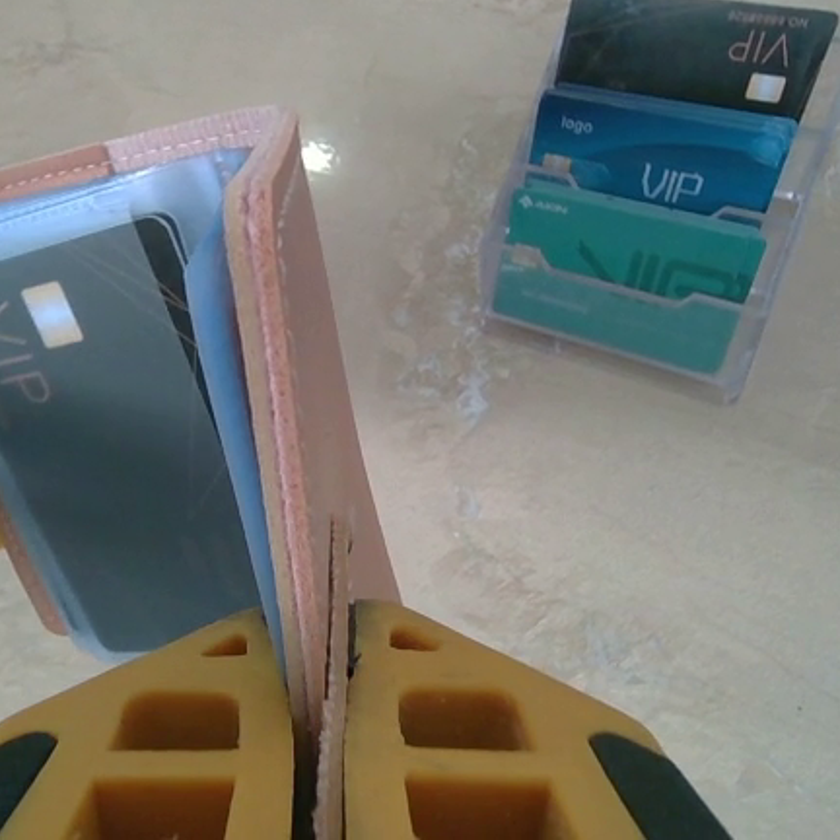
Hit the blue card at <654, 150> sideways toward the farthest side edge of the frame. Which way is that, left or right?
left
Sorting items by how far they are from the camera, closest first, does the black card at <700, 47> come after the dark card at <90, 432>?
yes
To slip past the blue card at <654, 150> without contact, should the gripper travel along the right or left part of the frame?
left
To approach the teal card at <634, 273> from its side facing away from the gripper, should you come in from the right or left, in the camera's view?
right
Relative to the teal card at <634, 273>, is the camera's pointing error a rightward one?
no
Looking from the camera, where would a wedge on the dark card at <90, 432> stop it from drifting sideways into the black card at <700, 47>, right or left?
right
